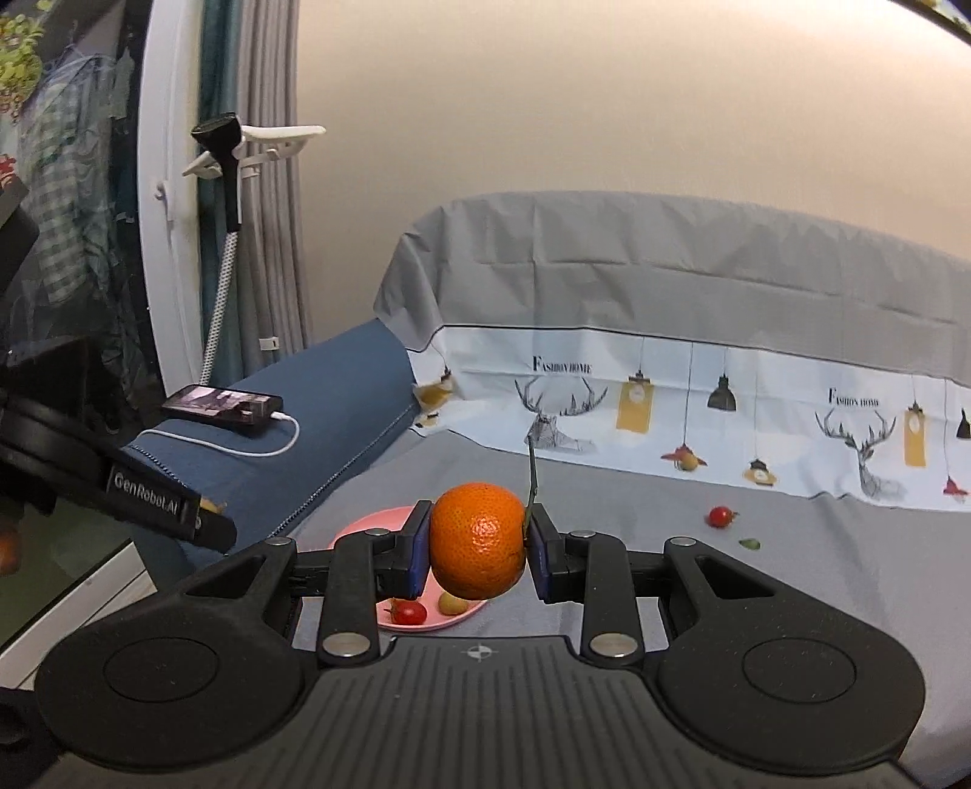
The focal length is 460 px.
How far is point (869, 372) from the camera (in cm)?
65.8
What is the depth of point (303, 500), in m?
0.546
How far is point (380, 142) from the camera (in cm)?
99.5
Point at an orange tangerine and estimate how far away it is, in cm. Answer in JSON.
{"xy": [478, 541], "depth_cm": 12.0}
